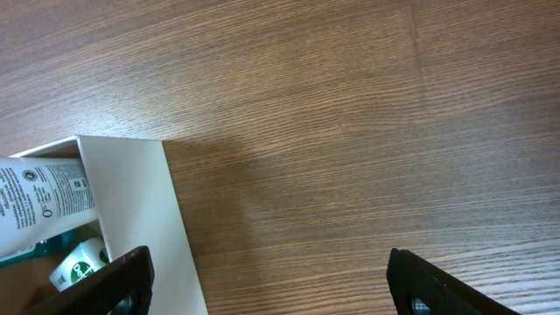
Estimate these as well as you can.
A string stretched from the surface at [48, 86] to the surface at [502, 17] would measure 43.8 cm.
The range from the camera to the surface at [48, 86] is 29.7 cm.
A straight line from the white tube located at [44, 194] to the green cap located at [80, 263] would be 12.2 cm long.
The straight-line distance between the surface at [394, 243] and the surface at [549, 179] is 13.7 cm.
